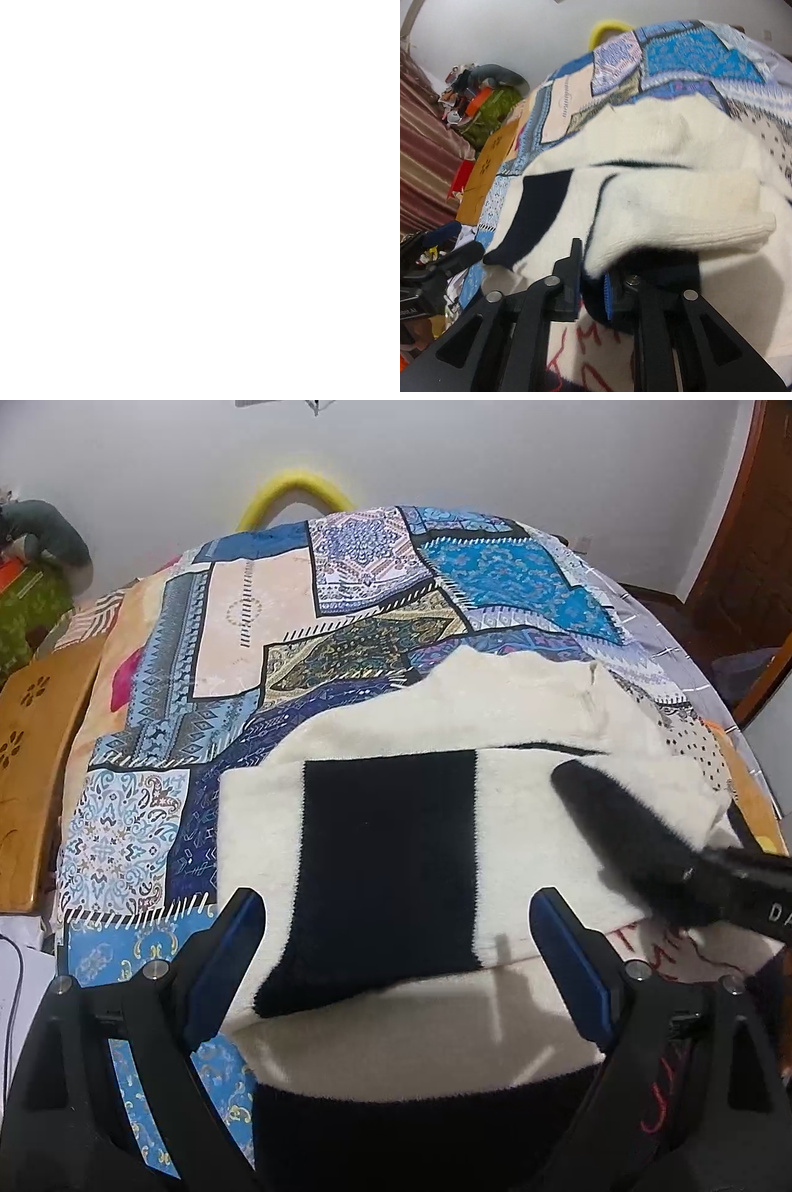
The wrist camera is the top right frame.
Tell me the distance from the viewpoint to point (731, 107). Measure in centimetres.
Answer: about 16.9 cm
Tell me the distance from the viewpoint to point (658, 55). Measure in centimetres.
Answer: about 35.9 cm
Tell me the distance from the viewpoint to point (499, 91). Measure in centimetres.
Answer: about 131.1 cm
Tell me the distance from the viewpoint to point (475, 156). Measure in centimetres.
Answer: about 155.3 cm
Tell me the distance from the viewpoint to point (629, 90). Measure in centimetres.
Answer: about 31.2 cm
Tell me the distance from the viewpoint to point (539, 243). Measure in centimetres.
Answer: about 18.9 cm
